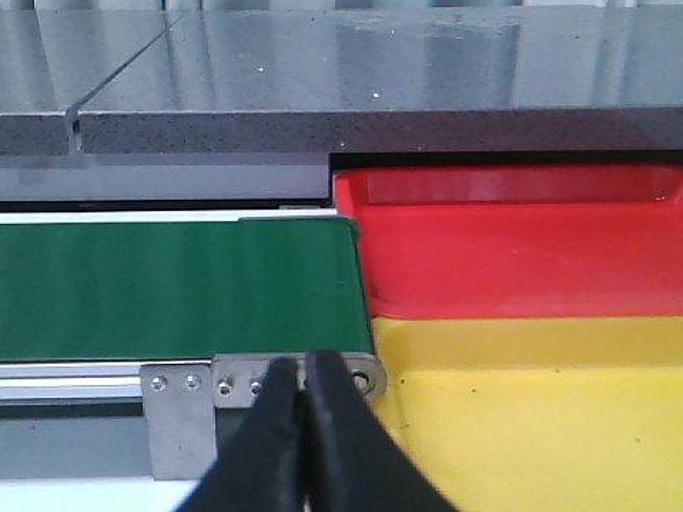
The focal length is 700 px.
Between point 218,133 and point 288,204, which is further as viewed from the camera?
point 288,204

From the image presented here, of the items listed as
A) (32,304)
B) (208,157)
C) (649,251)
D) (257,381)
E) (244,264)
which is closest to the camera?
(257,381)

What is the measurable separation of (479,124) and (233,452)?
0.557 m

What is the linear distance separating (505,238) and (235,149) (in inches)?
9.54

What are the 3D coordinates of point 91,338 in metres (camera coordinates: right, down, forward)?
(-0.122, 0.040, 0.339)

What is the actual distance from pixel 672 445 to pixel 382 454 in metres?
0.348

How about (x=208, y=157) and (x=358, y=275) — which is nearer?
(x=358, y=275)

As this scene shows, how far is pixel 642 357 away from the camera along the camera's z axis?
438 millimetres

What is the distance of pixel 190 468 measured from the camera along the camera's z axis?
0.352 metres

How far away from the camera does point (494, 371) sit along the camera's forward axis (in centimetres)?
43.1

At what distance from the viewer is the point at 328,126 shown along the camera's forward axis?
0.602 meters

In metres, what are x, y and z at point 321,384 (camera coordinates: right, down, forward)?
(-0.003, 0.018, 0.101)

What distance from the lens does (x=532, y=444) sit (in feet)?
1.242

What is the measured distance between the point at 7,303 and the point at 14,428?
7.2cm

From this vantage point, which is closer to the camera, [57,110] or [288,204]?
[57,110]

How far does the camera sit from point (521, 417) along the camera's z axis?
1.303 feet

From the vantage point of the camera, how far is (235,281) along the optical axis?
0.391 metres

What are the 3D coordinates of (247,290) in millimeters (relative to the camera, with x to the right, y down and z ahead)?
(-52, 19, 384)

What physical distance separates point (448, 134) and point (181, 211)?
251mm

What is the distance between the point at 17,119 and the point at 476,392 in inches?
17.23

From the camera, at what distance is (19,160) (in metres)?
0.614

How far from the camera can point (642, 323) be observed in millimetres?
432

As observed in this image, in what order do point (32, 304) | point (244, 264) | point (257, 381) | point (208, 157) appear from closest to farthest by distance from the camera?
point (257, 381), point (32, 304), point (244, 264), point (208, 157)
